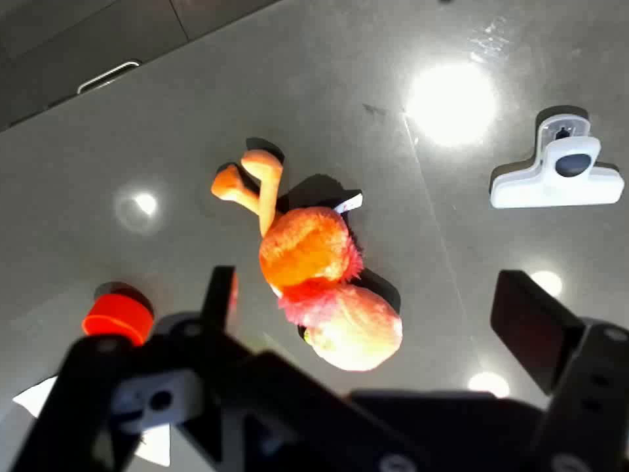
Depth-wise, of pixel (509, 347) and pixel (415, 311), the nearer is pixel (509, 347).
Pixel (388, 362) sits 52cm from the camera.
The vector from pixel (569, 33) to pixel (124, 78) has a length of 34cm.
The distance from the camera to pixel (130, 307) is 50cm.
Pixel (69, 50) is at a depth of 131cm.
